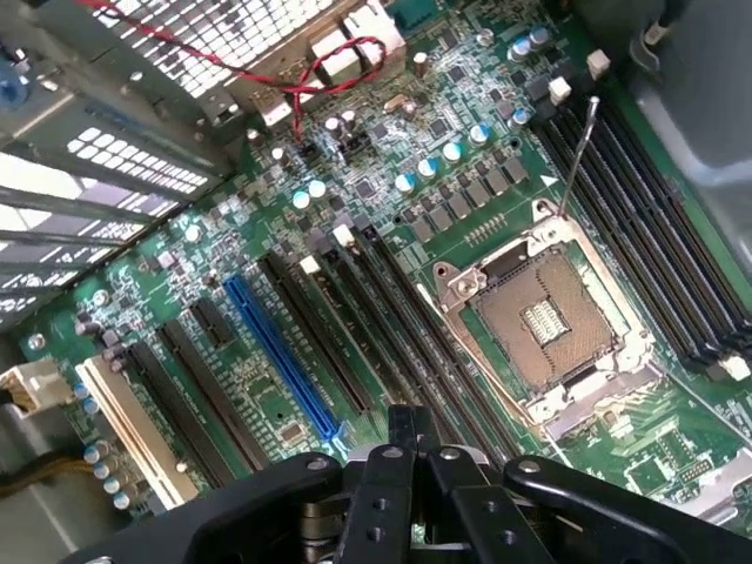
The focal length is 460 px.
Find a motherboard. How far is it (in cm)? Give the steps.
Location: (393, 255)
Edge pixels: (121, 253), (739, 270)
Size in pixels = √((739 - 121)² + (270 - 253)²) = 618 px
True size ≈ 30.2 cm
Distance from the camera = focal length × true size / size in pixels = 460 × 30.2 / 618 = 22.5 cm
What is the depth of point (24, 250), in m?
0.178
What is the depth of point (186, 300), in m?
0.232
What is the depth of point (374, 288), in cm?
22.1
